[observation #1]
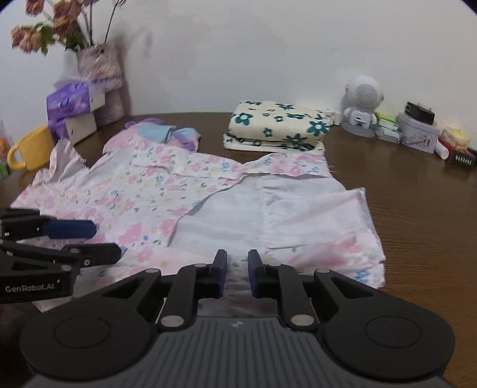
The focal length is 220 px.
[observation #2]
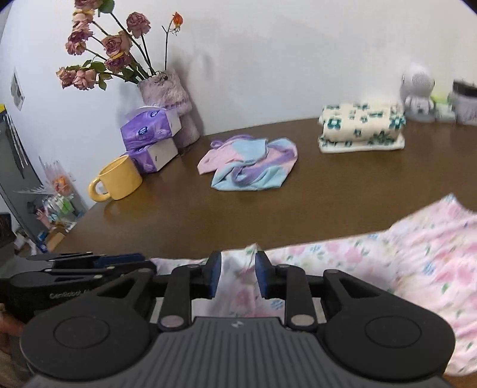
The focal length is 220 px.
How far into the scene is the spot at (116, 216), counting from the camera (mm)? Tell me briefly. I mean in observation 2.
Close to 424 mm.
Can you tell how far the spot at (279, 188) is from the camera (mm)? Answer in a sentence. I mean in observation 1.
That's 240 mm.
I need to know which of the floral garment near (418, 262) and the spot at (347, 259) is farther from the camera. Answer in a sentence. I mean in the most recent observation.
The spot at (347, 259) is further away.
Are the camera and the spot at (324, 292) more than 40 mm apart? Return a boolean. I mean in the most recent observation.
True
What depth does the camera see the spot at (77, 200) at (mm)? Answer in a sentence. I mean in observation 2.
That's 1530 mm.
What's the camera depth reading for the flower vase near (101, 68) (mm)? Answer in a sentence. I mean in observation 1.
Its depth is about 431 mm.
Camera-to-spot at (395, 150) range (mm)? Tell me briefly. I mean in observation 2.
Approximately 302 mm.
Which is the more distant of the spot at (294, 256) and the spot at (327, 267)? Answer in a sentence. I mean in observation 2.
The spot at (294, 256) is the more distant one.
